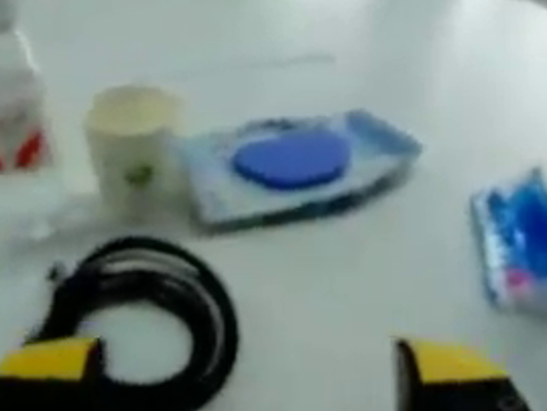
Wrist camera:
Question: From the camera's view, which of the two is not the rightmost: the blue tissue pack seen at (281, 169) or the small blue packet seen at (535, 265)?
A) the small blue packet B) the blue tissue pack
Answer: B

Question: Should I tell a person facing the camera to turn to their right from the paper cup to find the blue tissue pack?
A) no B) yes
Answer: A

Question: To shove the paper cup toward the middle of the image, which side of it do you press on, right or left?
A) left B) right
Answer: A

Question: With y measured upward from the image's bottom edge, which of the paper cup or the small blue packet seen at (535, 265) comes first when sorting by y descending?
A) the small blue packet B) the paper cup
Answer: B

